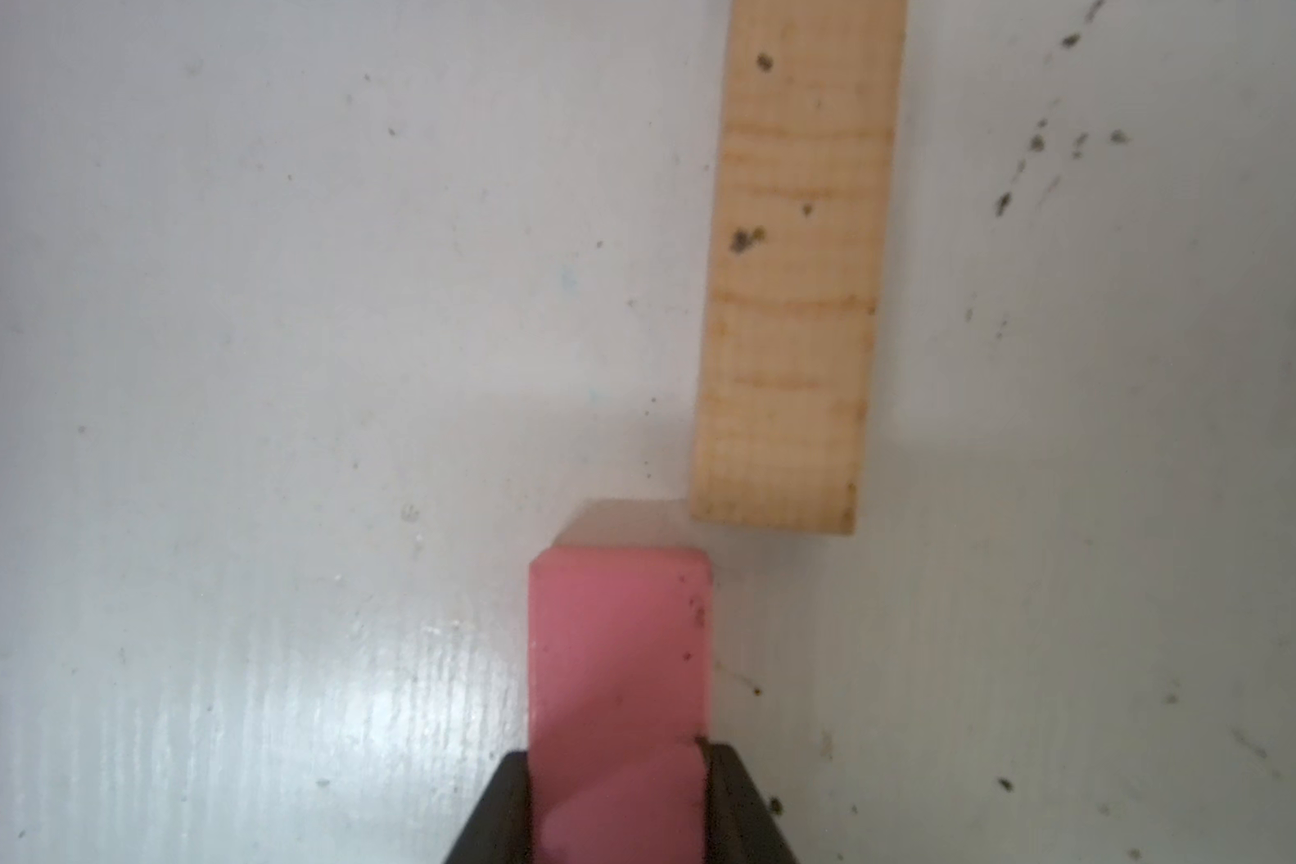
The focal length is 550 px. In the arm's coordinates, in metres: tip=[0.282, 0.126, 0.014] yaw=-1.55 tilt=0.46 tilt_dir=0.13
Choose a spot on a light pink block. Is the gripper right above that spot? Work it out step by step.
Light pink block: at (619, 654)
Spot straight below the gripper: (608, 787)
Error right in the picture ≈ 0.002 m
Error up in the picture ≈ 0.025 m
Picture right, in the arm's axes = (cos(yaw), sin(yaw)) = (cos(-1.55), sin(-1.55)) = (0.021, -1.000)
Picture up, in the arm's axes = (-sin(yaw), cos(yaw)) = (1.000, 0.021)
Move = error right × picture right + error up × picture up = 0.002 × (0.021, -1.000) + 0.025 × (1.000, 0.021) = (0.025, -0.001) m
New position = tip + move = (0.282, 0.126) + (0.025, -0.001) = (0.307, 0.125) m
Distance to move = √(0.025² + (-0.001)²) = 0.025 m
Lined up (within 0.02 m)? 0.025 ≥ 0.02, so no
